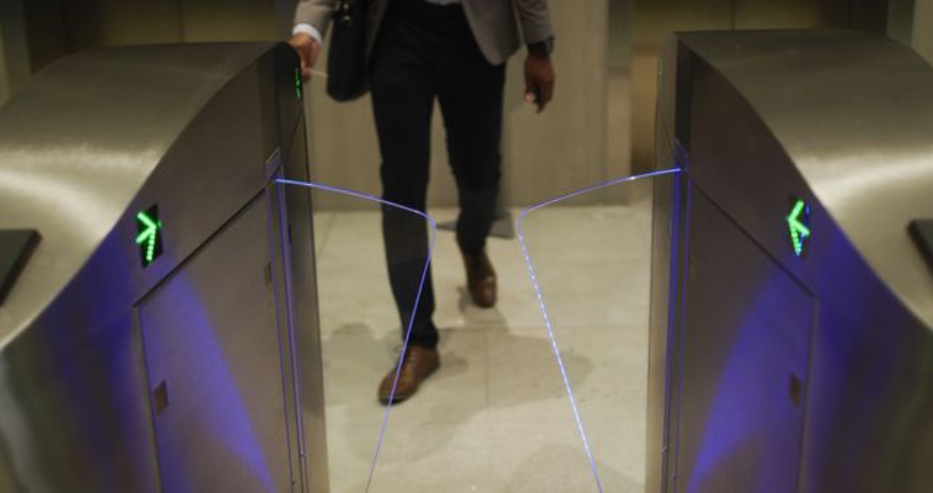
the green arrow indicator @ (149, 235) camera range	2.65 m
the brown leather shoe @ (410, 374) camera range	4.53 m
